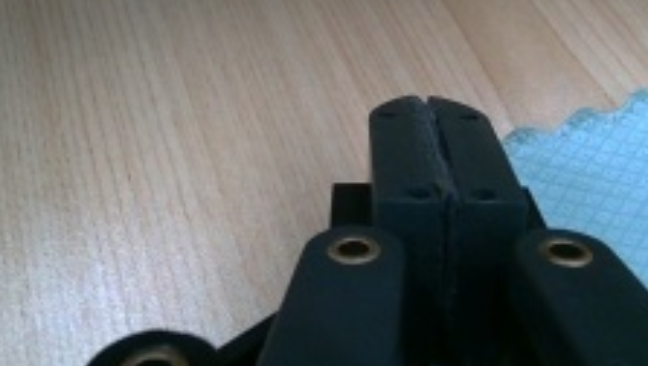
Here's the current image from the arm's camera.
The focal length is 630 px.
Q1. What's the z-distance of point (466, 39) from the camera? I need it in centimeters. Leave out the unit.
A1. 14.2

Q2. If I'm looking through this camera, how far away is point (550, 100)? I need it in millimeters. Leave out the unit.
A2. 133

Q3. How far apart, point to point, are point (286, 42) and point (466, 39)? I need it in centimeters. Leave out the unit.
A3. 4.1

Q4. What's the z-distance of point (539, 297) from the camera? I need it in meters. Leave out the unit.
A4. 0.065

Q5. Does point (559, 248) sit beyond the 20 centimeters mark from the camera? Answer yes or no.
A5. no

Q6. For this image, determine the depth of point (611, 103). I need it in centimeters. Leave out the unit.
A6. 13.3

